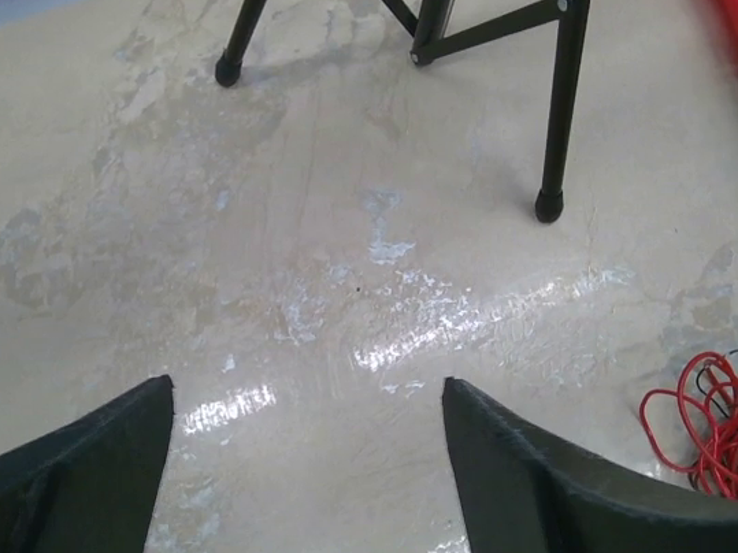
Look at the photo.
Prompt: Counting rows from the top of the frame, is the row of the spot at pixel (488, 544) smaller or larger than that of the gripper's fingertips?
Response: larger

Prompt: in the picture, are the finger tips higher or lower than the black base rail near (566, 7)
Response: lower

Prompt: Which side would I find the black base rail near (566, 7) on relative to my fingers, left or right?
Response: right

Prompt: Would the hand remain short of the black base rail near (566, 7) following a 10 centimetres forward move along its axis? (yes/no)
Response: yes

